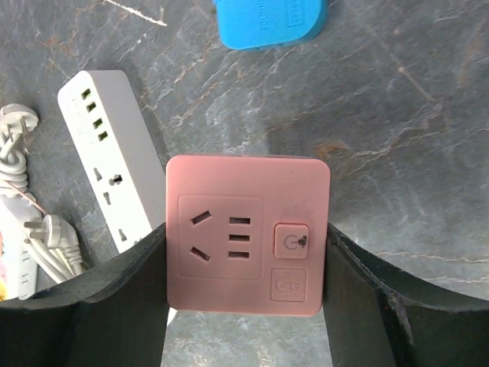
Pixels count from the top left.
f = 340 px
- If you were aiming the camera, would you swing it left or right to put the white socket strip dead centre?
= left
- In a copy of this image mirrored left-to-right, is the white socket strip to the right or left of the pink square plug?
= right
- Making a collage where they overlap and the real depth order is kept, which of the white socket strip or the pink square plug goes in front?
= the pink square plug
